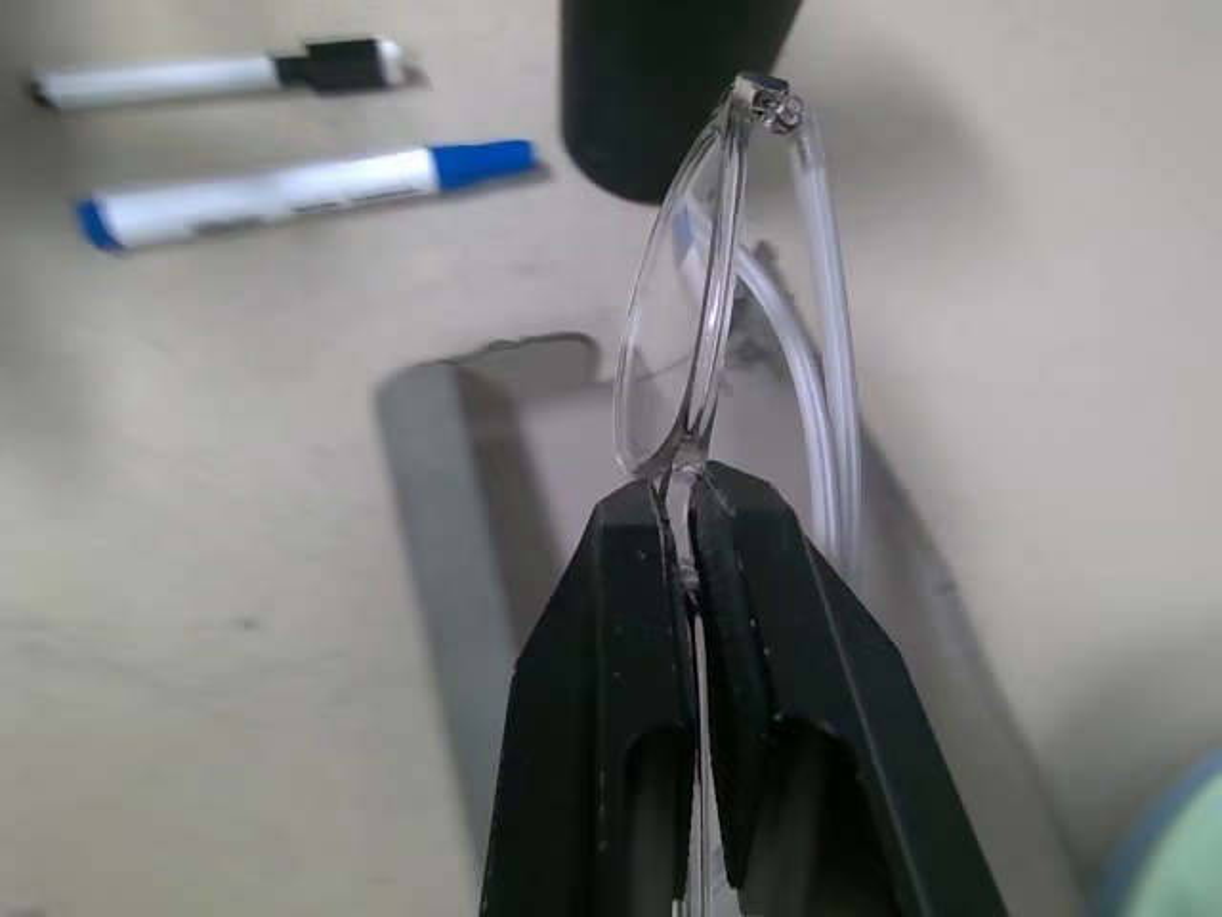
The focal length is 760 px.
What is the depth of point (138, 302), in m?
0.20
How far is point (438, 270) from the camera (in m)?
0.21
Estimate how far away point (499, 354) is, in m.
0.20
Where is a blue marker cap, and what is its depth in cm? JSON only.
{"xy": [464, 163], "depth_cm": 22.6}
